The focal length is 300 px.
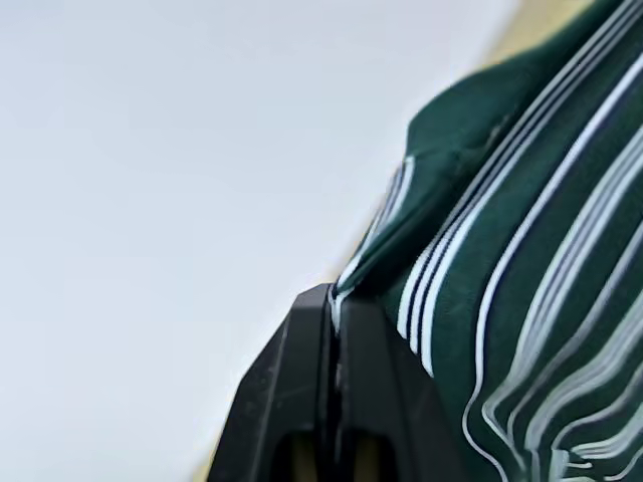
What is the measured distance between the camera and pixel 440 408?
0.191 ft

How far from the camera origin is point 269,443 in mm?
52

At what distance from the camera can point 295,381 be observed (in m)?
0.061

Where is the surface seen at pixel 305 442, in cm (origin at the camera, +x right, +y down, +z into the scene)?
(-0.4, 3.2, 5.4)

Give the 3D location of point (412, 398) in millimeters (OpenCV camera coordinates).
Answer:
(17, 26, 59)

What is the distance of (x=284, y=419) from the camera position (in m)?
0.055

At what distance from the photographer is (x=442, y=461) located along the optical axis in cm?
5.1

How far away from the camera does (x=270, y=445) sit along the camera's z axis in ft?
0.170

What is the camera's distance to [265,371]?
6.3cm

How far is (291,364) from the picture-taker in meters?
0.064

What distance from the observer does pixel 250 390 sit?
0.200ft

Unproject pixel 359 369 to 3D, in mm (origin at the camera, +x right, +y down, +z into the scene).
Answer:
(7, 22, 63)
